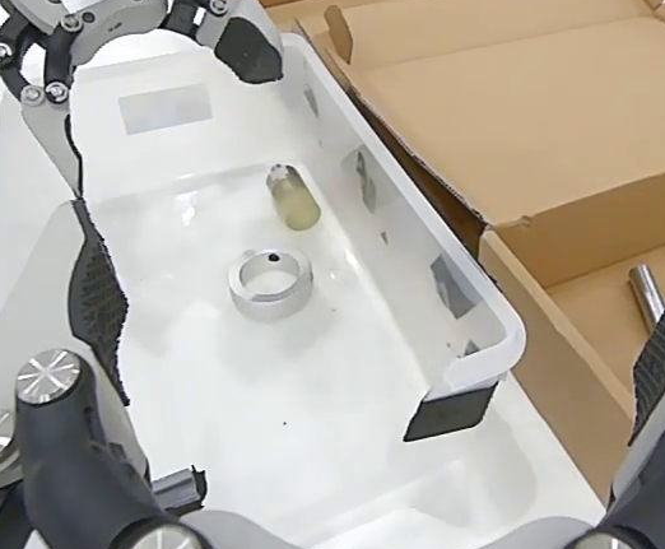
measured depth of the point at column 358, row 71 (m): 0.470
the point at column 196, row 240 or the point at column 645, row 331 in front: point at column 645, row 331
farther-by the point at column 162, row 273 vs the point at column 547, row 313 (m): 0.125
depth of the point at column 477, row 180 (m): 0.361
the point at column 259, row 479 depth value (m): 0.319
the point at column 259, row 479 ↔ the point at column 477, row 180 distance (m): 0.196
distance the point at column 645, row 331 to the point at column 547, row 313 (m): 0.104
